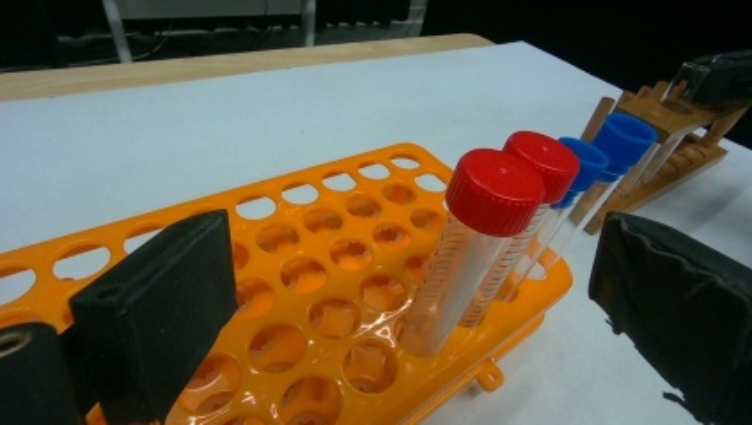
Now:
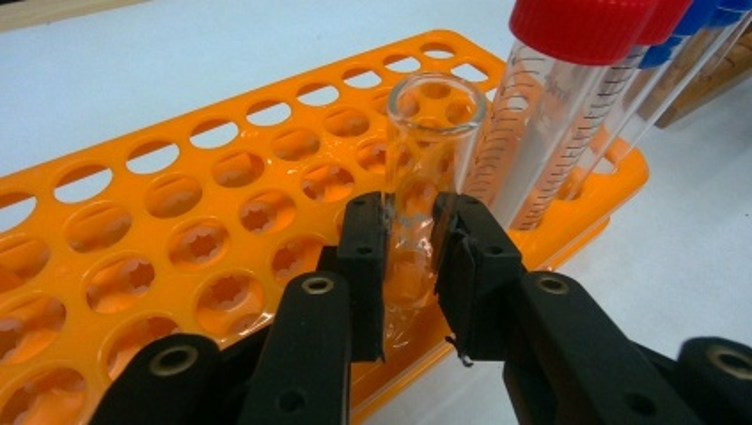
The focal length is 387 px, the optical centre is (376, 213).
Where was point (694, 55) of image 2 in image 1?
[592, 199]
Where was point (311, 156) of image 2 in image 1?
[289, 248]
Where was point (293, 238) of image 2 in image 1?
[270, 324]
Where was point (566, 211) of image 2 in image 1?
[504, 311]
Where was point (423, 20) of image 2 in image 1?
[394, 124]
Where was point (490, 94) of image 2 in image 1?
hidden
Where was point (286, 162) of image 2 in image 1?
[268, 253]
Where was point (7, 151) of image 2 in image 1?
out of view
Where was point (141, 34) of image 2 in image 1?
[139, 115]
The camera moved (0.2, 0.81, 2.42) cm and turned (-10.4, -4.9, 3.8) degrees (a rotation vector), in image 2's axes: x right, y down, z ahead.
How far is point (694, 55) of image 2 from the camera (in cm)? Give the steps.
Match in image 1: (592, 199)
Lens distortion: small
With the camera's turn undone = (592, 199) rotated by (10.4, 4.9, -3.8) degrees = (641, 108)
Parallax in x = 641 − 694 = -53 px
Pixels from centre = 641 − 376 = 265 px
Depth = (focal length × move right − pixels from centre × move ahead) / parallax = (387 × 0.2 − 265 × 2.42) / (-53) = (77.4 − 641.3) / (-53) = -563.9 / (-53) = 10.6 cm
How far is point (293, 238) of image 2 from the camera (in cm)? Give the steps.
Match in image 1: (270, 324)
Lens distortion: small
With the camera's turn undone = (270, 324) rotated by (10.4, 4.9, -3.8) degrees = (313, 255)
Parallax in x = 313 − 293 = 20 px
Pixels from centre = 313 − 376 = -63 px
Depth = (focal length × move right − pixels from centre × move ahead) / parallax = (387 × 0.2 − (-63) × 2.42) / 20 = (77.4 − (-152.46)) / 20 = 229.86 / 20 = 11.5 cm
